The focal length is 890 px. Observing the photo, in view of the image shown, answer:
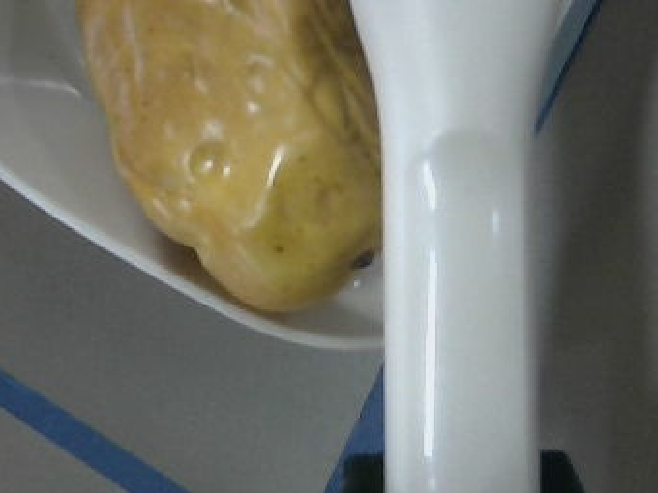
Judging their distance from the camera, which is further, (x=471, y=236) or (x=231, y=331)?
(x=231, y=331)

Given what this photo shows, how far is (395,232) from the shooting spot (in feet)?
0.457

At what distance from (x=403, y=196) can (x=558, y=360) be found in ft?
0.282

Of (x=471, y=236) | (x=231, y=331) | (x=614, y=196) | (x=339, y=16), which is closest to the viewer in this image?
(x=471, y=236)

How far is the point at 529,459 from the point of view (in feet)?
0.438

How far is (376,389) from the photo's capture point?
0.223m

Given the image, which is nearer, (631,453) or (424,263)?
(424,263)

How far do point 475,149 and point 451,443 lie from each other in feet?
0.143

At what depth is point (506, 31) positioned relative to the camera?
0.438 feet

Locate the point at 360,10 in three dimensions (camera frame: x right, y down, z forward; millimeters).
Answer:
(5, -39, 144)

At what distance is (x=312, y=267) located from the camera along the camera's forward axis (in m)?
0.183

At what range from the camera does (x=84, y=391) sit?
253 millimetres

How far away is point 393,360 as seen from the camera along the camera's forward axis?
0.139 metres

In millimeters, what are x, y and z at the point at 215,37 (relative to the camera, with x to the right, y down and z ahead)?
(-23, -42, 178)

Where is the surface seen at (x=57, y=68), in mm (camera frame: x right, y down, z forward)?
(-71, -47, 236)

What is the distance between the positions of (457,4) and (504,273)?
4.1cm

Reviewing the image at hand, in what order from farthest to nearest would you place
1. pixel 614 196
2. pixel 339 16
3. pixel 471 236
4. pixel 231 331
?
1. pixel 231 331
2. pixel 614 196
3. pixel 339 16
4. pixel 471 236

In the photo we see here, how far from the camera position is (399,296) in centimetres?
13.8

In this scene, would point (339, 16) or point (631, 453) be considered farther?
point (631, 453)

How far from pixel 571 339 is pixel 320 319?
58 millimetres

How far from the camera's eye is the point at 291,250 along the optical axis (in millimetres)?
180

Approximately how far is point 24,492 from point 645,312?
0.177m
